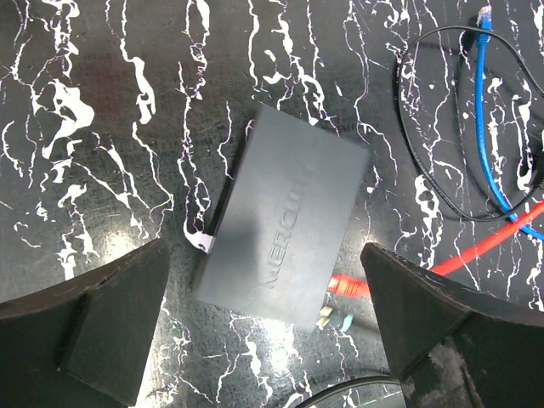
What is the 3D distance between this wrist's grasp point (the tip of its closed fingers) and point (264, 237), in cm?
10.7

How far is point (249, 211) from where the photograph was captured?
254mm

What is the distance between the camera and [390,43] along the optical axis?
0.32 m

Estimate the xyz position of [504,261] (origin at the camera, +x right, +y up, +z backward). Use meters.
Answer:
(0.246, -0.058, -0.349)

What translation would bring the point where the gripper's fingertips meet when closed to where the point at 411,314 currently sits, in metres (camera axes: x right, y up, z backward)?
(0.045, -0.014, 0.047)

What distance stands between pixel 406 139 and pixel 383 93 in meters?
0.05

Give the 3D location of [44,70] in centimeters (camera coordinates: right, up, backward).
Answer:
(-16.9, 10.1, -24.2)

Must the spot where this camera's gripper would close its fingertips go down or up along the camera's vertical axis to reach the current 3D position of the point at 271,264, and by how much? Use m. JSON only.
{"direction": "down", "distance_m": 0.025}

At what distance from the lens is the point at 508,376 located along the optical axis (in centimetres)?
6.3

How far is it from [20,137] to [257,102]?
0.18 metres

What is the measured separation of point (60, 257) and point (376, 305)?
226mm

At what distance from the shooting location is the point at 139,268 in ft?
0.37

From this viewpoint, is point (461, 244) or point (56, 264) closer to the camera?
point (56, 264)

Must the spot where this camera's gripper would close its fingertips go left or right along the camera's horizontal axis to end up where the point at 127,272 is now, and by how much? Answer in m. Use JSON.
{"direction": "left", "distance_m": 0.043}

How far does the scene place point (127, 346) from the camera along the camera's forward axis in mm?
104

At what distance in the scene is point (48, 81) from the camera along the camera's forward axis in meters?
0.24

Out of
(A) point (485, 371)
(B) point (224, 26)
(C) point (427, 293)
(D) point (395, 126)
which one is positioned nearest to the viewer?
(A) point (485, 371)

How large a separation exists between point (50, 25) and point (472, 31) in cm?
38.9

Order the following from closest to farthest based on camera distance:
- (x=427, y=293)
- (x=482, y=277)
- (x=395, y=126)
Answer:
(x=427, y=293) < (x=395, y=126) < (x=482, y=277)

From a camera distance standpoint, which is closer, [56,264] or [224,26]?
[56,264]

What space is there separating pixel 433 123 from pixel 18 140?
1.171 feet

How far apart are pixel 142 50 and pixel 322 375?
1.026ft

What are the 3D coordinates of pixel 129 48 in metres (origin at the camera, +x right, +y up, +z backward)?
(-0.112, 0.124, -0.257)

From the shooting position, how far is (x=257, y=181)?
0.838ft

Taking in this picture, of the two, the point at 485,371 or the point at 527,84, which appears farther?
the point at 527,84

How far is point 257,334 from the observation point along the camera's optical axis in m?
0.28

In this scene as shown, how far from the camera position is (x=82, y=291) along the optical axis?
0.08 m
